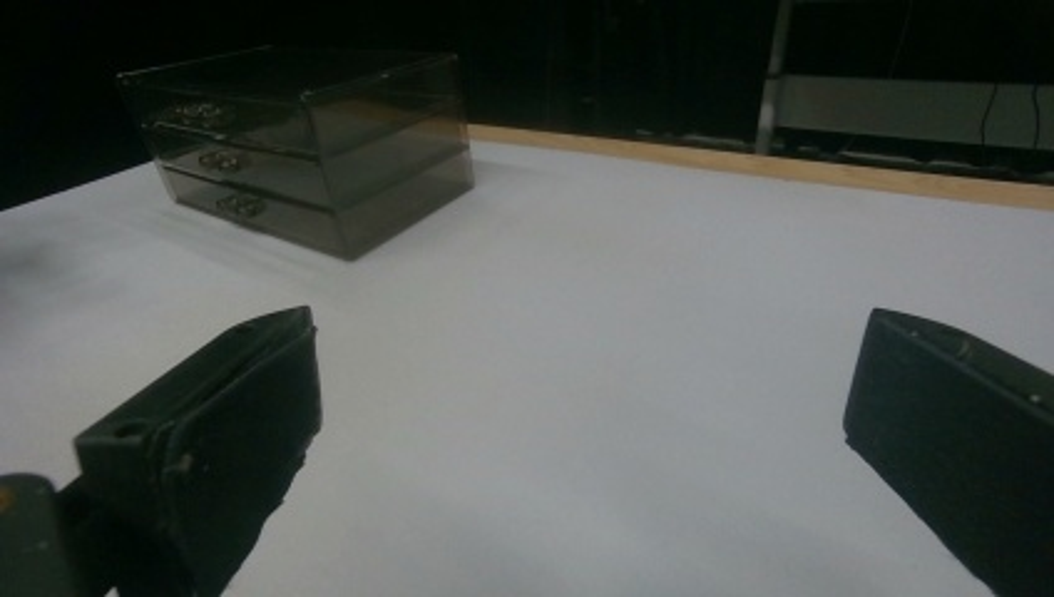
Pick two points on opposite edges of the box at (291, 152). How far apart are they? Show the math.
True size ≈ 25.4 cm
Opposite edges: (152, 152), (468, 152)
Size in the image = 468 - 152 = 316 px
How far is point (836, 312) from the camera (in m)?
0.271
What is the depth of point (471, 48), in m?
1.600
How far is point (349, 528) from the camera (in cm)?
19.3
